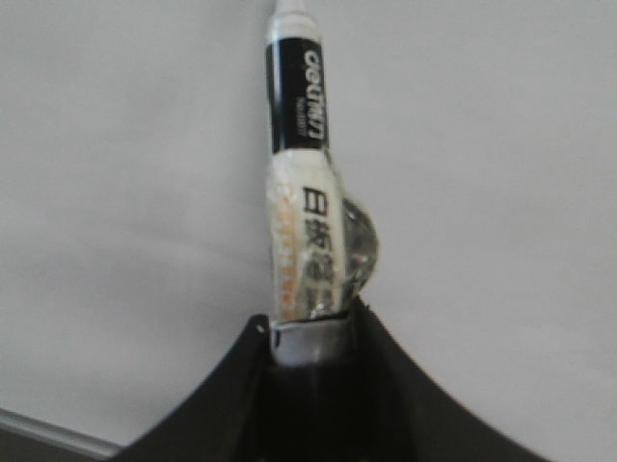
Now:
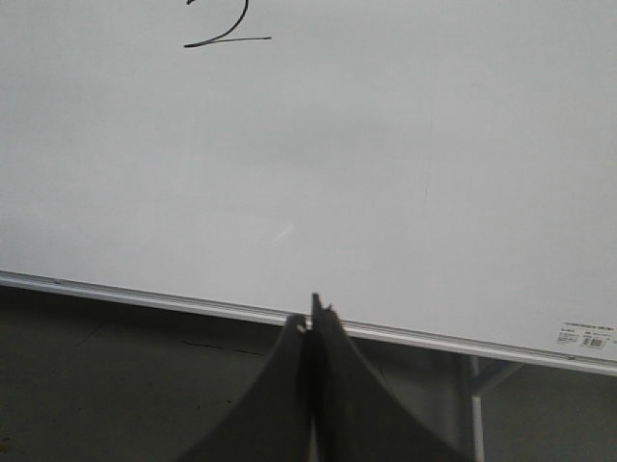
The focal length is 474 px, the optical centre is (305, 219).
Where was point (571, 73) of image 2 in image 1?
out of view
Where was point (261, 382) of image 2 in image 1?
on the gripper
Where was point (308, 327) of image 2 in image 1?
on the gripper
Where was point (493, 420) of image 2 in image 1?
out of view
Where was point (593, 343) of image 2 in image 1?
out of view
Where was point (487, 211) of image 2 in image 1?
out of view
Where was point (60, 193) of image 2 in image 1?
out of view
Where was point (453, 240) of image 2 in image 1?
out of view
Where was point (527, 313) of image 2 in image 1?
out of view
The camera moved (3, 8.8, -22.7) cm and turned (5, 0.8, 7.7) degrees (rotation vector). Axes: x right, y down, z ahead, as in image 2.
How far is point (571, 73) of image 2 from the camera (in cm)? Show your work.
Match in image 1: out of view, so can't triangulate
Estimated depth ≈ 36.2 cm
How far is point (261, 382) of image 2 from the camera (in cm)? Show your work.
Match in image 1: it moves with the camera, so can't triangulate
Estimated depth ≈ 8.2 cm
